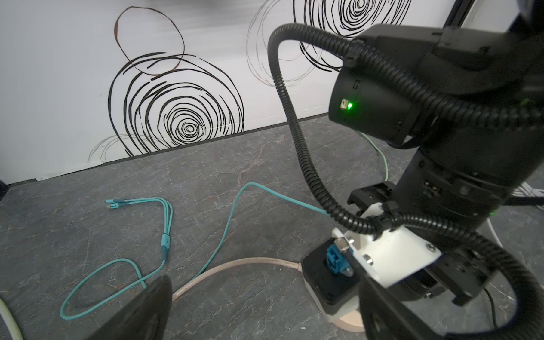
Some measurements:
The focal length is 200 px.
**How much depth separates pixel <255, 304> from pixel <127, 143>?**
22.1 cm more distance.

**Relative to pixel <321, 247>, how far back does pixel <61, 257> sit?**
Depth difference is 16.9 cm.

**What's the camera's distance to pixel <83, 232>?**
It's roughly 34.4 cm from the lens.

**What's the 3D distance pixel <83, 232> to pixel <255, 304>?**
~32.6 cm

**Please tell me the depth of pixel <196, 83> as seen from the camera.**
Roughly 47.3 cm.

